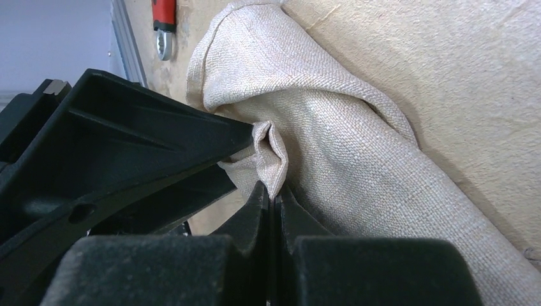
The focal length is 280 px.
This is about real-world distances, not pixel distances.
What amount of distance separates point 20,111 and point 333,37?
136 mm

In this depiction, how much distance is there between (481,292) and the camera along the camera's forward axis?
7.9cm

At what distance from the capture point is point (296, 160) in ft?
0.417

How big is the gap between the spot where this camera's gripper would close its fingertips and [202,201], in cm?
4.2

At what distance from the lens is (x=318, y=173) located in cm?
11.8

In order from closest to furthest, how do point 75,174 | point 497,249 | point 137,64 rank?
point 497,249 → point 75,174 → point 137,64

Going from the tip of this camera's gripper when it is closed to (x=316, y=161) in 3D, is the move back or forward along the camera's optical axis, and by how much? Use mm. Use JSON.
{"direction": "back", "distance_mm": 33}

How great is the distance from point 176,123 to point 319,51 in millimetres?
75

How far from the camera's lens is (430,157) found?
93 millimetres

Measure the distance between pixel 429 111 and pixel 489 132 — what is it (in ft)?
0.060

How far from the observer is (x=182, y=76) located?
0.266 meters

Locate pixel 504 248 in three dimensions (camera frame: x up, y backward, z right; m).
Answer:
(-0.026, -0.077, 0.064)

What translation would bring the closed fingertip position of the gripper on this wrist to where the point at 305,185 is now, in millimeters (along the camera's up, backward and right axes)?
(3, 22, 15)

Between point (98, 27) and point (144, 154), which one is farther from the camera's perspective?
point (98, 27)

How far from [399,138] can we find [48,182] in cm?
13.2

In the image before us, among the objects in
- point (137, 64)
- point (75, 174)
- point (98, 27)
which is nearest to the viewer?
point (75, 174)

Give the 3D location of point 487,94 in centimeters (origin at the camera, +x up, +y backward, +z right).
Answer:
(1.8, -7.8, 6.0)

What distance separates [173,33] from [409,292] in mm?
299

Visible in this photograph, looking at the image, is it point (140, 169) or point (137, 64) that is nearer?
point (140, 169)

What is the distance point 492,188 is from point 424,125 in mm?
27

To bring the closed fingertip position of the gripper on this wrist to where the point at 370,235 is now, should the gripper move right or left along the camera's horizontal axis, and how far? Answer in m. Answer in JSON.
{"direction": "right", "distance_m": 0.038}

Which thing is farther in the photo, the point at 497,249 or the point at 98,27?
the point at 98,27

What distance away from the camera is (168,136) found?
13.1cm

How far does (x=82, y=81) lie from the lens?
12.1 centimetres

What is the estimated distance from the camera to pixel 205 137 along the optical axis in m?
0.134

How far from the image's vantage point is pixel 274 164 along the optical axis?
0.400ft

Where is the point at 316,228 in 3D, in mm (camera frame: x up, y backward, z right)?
(-21, -83, 12)
